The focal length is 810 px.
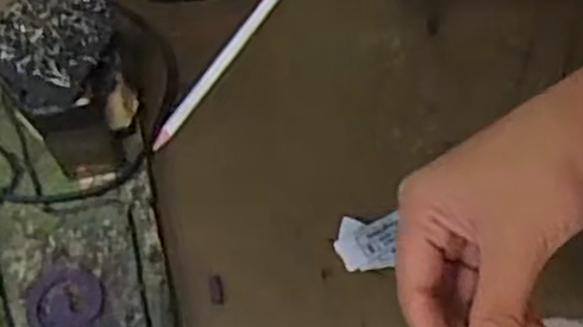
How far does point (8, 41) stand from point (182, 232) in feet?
0.501

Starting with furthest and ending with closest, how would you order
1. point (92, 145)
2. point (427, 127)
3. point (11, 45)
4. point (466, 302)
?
point (427, 127) > point (92, 145) > point (11, 45) > point (466, 302)

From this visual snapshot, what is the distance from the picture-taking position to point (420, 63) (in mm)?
576

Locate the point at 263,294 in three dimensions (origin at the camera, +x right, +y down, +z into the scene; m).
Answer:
(-0.017, 0.081, 0.499)

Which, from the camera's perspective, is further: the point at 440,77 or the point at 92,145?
the point at 440,77

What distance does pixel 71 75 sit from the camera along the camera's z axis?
1.489ft

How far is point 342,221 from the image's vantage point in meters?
0.508

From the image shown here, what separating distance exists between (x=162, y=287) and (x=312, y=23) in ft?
0.740

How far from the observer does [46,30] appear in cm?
45.8

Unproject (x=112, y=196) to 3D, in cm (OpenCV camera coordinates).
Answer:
(-11.2, 2.1, 51.3)

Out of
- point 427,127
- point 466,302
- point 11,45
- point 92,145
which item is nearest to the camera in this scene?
point 466,302

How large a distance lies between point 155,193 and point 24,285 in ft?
0.318

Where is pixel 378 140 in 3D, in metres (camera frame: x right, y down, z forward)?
(0.059, -0.015, 0.544)

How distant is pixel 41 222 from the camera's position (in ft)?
1.676

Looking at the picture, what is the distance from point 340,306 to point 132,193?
149mm

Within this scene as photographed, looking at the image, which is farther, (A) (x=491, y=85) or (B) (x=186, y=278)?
(A) (x=491, y=85)

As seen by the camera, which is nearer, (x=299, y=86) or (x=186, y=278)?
(x=186, y=278)

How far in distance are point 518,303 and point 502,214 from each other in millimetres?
34

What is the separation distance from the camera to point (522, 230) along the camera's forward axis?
0.289 m

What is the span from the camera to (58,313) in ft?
1.562

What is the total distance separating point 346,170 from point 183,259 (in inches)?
4.74

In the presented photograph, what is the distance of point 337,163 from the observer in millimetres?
536

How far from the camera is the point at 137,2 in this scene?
65.1cm
